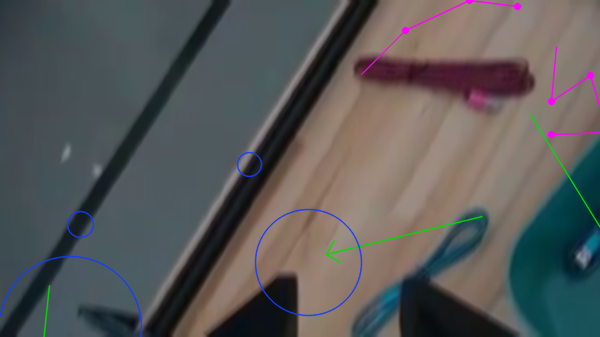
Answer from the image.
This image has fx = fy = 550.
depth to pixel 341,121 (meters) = 0.56
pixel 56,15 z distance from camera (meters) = 2.22
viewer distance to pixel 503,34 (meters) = 0.53
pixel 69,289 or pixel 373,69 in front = pixel 373,69
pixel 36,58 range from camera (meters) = 2.17
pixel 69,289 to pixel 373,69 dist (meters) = 1.46
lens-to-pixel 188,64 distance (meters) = 1.85
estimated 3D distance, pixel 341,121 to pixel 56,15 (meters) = 2.02
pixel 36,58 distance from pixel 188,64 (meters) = 0.74
